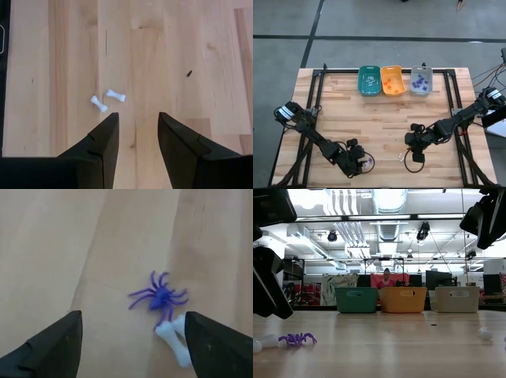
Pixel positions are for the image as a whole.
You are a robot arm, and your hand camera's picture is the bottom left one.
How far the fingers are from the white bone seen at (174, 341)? 33 mm
